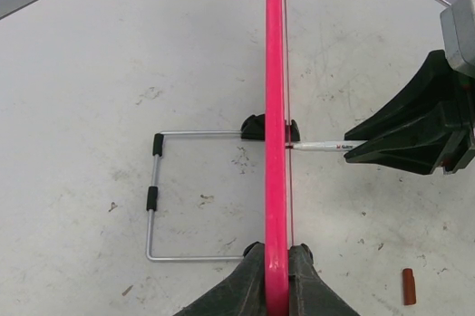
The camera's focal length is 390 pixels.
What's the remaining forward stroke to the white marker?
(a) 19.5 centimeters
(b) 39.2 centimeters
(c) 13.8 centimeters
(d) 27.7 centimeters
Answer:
d
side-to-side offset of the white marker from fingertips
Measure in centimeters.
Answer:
0.6 centimeters to the right
